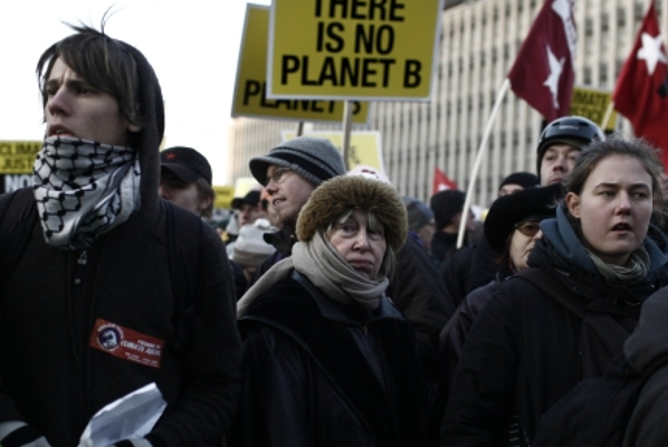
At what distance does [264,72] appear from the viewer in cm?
727

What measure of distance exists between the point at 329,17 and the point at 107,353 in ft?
13.5

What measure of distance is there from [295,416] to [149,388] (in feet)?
2.22

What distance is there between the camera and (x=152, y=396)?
2.64m

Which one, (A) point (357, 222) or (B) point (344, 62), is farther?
(B) point (344, 62)

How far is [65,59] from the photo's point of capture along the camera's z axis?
278 centimetres

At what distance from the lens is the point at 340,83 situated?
629 cm

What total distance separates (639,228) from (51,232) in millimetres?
1799

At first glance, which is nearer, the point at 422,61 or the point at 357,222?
the point at 357,222

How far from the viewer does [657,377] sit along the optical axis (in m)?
2.16

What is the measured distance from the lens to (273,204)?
448 cm

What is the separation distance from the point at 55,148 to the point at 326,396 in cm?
116

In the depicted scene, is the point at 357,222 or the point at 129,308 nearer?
the point at 129,308

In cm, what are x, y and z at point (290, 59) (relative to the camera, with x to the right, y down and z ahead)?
(-26, -97, 632)

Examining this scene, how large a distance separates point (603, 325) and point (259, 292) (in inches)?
47.3

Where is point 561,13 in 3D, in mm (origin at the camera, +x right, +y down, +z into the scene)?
(1954, -1800, 9108)

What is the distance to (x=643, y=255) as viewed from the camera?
11.1 feet

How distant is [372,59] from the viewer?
21.0 ft

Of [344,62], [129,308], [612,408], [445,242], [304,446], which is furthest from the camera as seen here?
[445,242]

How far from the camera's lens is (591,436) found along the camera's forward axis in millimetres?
2305

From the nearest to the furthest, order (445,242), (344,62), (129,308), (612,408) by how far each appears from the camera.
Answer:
1. (612,408)
2. (129,308)
3. (344,62)
4. (445,242)

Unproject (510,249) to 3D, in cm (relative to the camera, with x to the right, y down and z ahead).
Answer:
(70, 10, 417)

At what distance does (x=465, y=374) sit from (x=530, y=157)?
3070 inches
